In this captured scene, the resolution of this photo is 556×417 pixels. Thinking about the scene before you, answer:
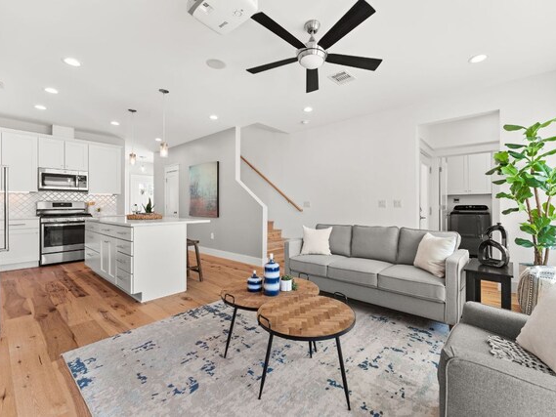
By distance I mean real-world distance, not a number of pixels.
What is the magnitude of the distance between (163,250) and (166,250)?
0.04 m

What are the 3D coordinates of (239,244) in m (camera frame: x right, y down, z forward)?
(-0.74, 0.72, 5.39)

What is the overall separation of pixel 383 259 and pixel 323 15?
2.60 m

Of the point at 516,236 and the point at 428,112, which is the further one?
the point at 428,112

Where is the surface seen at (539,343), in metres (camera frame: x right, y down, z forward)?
(1.15, 0.59, 1.15)

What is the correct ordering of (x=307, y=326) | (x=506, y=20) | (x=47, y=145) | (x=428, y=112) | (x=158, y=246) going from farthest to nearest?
(x=47, y=145), (x=428, y=112), (x=158, y=246), (x=506, y=20), (x=307, y=326)

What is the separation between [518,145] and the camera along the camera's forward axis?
9.36 ft

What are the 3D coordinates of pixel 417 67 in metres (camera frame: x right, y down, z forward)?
(1.61, -1.61, 3.05)

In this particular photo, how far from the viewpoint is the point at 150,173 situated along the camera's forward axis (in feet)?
34.4

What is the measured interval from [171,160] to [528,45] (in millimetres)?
7094

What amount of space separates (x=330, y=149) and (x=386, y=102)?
142 cm

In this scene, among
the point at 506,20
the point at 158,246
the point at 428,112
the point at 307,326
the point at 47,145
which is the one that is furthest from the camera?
the point at 47,145

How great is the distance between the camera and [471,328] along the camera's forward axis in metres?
1.51

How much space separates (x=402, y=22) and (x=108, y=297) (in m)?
4.25

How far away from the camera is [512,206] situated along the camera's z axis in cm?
337

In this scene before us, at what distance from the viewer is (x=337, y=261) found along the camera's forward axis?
126 inches

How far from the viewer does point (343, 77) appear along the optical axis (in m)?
3.29

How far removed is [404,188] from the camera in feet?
14.1

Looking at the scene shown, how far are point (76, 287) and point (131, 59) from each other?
119 inches

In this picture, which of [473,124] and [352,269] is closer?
[352,269]

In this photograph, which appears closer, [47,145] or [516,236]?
[516,236]

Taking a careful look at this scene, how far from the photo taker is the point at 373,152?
15.3 feet

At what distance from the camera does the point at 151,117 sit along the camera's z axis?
4.95m
